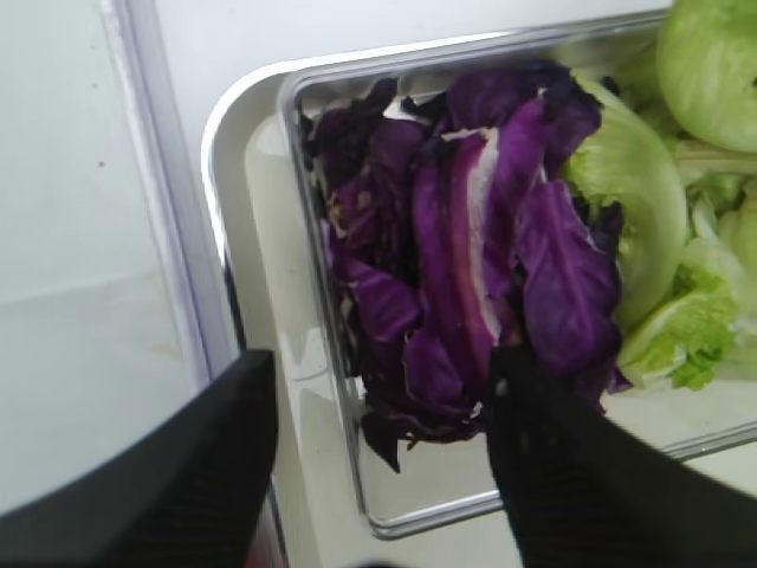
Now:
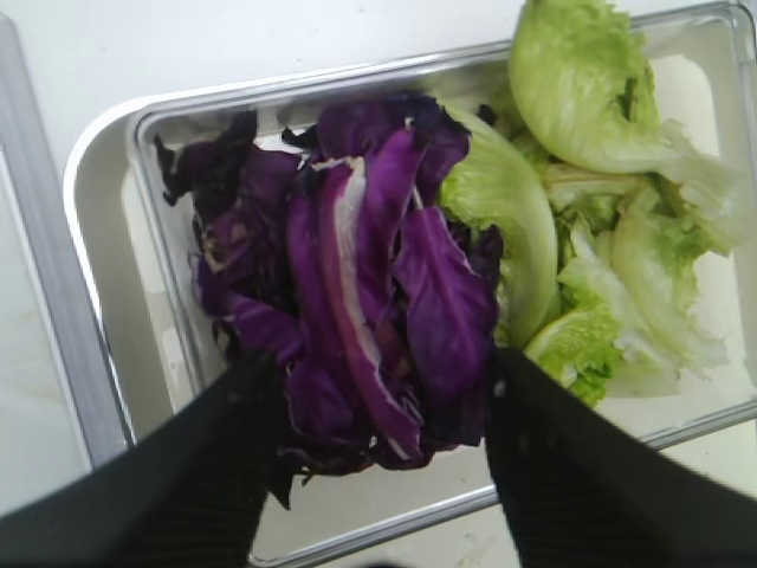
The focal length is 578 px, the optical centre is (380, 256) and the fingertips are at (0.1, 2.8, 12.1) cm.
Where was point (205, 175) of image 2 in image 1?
[337, 143]
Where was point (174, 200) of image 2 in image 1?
[311, 166]
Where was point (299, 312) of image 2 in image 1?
[420, 282]
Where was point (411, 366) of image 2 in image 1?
[523, 340]
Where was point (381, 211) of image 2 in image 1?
[508, 183]
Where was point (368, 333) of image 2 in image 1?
[489, 305]
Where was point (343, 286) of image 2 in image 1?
[471, 257]
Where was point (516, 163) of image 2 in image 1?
[646, 139]
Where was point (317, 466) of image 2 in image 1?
[424, 433]
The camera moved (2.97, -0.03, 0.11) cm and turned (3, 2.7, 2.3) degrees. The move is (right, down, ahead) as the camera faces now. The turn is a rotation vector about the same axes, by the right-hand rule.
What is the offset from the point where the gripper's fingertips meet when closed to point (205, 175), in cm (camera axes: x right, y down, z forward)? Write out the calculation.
In image 1: (337, 143)
Lens distortion: small
Without the rotation = (337, 143) rotated by (-3, -2.7, -2.3) degrees = (306, 176)
Disparity in x = 306 - 205 = 101 px
Pixels from centre = 306 - 380 = -74 px
Depth = (focal length * move right - pixels from centre * move ahead) / disparity = (578 * 2.97 - (-74) * 0.11) / 101 = (1716.66 - (-8.14)) / 101 = 1724.8 / 101 = 17.1 cm
Right of the camera = (x - centre x) * depth / focal length = (205 - 380) * 17.1 / 578 = -5.2 cm
Down from the camera = (y - centre y) * depth / focal length = (175 - 256) * 17.1 / 578 = -2.4 cm
From the fingertips = (right, down, depth) - fingertips = (-5.2, -2.4, 17.1) - (0.1, 2.8, 12.1) = (-5.3, -5.2, 5.0) cm
Between the fingers? no
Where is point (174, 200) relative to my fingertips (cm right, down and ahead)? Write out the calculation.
In image 1: (311, 166)
Lens distortion: small
Without the rotation = (311, 166) rotated by (-3, -2.7, -2.3) degrees = (281, 200)
Disparity in x = 281 - 174 = 107 px
Pixels from centre = 281 - 380 = -99 px
Depth = (focal length * move right - pixels from centre * move ahead) / disparity = (578 * 2.97 - (-99) * 0.11) / 107 = (1716.66 - (-10.89)) / 107 = 1727.55 / 107 = 16.1 cm
Right of the camera = (x - centre x) * depth / focal length = (174 - 380) * 16.1 / 578 = -5.7 cm
Down from the camera = (y - centre y) * depth / focal length = (200 - 256) * 16.1 / 578 = -1.6 cm
From the fingertips = (right, down, depth) - fingertips = (-5.7, -1.6, 16.1) - (0.1, 2.8, 12.1) = (-5.8, -4.4, 4.0) cm
Between the fingers? no
